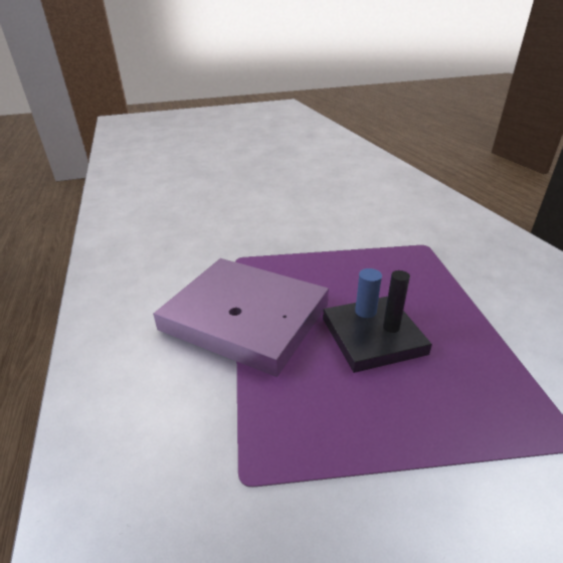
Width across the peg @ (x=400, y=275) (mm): 16
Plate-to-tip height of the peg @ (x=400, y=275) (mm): 61
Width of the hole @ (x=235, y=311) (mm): 13
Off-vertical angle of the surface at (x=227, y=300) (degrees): 90
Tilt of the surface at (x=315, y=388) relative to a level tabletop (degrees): 0
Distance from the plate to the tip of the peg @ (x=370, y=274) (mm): 45
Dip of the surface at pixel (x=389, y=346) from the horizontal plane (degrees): 0
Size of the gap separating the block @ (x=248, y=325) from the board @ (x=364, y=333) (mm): 5
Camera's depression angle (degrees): 35
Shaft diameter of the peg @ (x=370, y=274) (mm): 21
